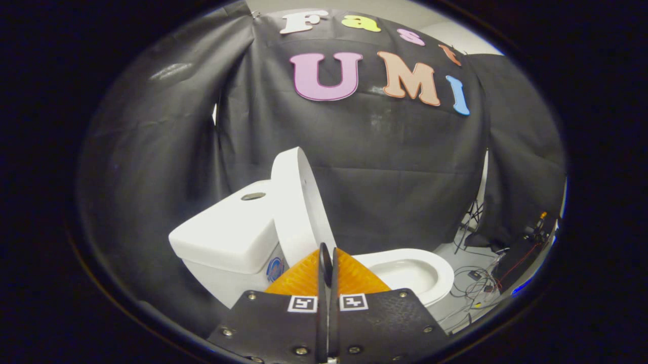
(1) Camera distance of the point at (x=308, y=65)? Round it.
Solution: 53cm.
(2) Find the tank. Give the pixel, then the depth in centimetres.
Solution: (x=228, y=232), 14cm
